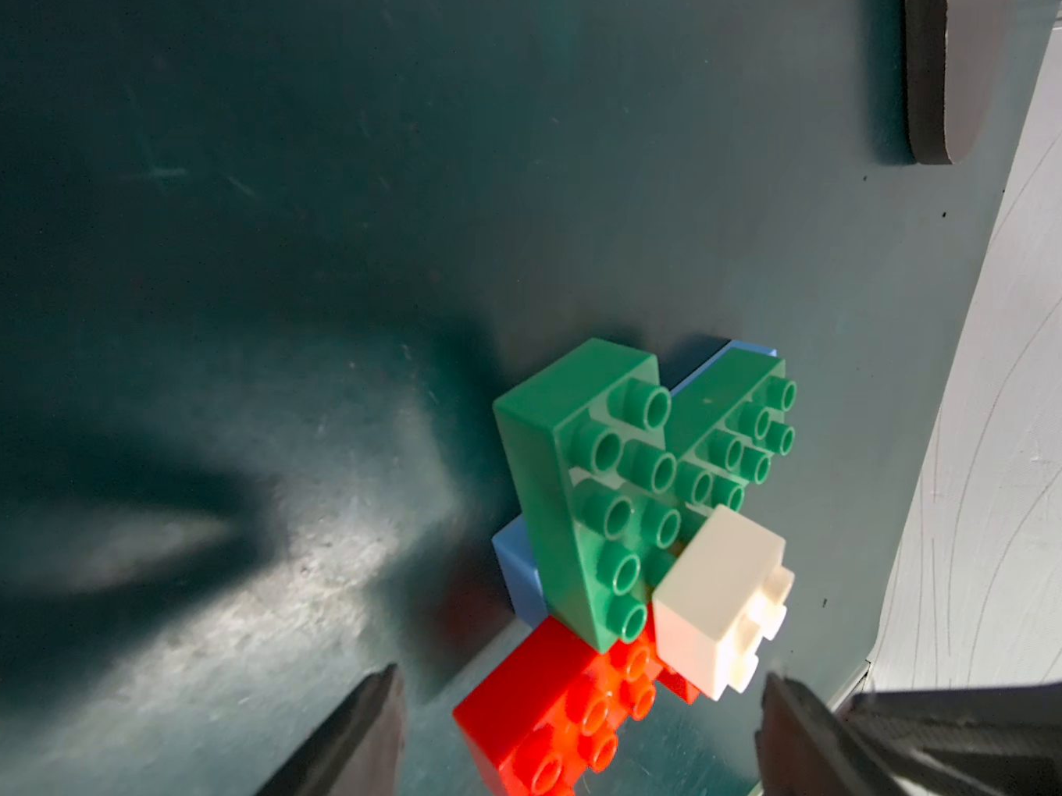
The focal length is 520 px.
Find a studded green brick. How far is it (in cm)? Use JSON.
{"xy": [585, 416], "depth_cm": 10.1}
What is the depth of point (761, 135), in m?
0.189
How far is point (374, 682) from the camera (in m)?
0.094
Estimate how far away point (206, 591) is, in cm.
9.5
